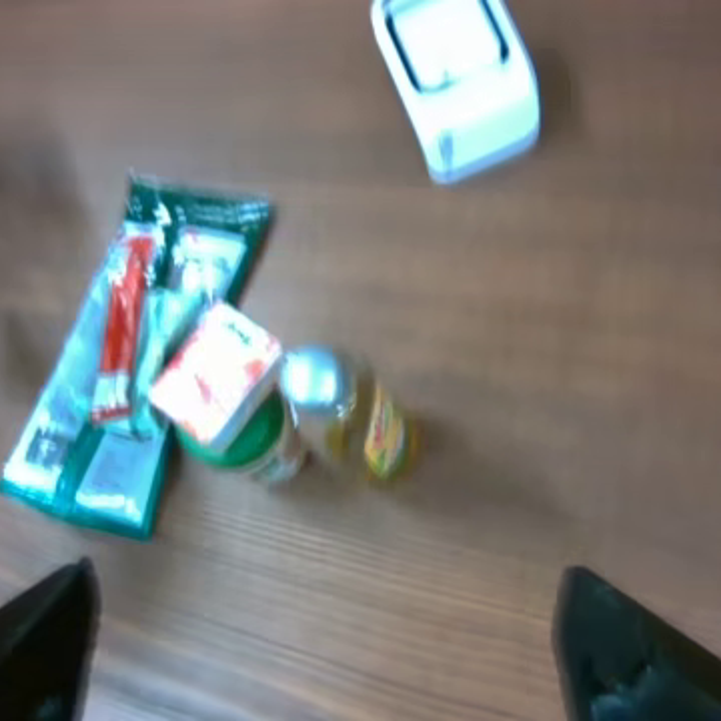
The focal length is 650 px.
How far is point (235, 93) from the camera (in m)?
0.611
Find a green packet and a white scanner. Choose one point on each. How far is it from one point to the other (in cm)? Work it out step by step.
Green packet: pixel (85, 469), depth ~ 49.9 cm
White scanner: pixel (455, 53), depth ~ 46.2 cm
Offset in the image plane ~ 41.2 cm
Depth offset = 49.9 - 46.2 = 3.7 cm
Total distance = sqrt(offset in the image plane**2 + depth offset**2) = sqrt(41.2**2 + 3.7**2) = 41.4 cm
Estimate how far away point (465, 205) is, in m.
0.498
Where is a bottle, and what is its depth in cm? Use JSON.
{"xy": [357, 429], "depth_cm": 34.7}
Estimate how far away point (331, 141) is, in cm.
55.7
